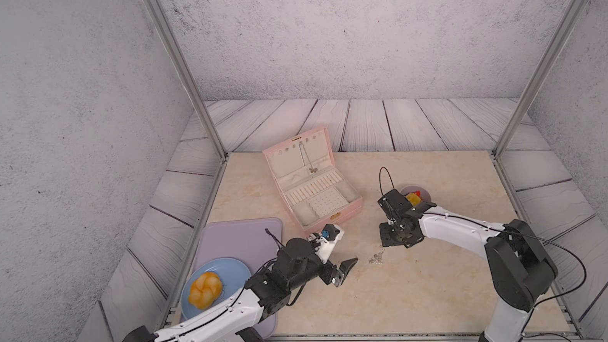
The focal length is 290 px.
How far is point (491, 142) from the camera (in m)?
1.238
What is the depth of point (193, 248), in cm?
102.1
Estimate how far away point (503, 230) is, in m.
0.523
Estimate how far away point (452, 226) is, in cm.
58.6
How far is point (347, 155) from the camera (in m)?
1.241
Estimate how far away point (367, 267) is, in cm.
91.3
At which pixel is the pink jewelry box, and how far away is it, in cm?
(314, 193), 101.8 cm
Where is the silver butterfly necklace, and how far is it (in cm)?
(301, 145), 97.8 cm
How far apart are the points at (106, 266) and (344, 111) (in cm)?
83.7
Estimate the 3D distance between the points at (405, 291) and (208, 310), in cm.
55.3
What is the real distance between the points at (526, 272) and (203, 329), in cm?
55.0
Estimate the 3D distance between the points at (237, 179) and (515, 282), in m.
0.991
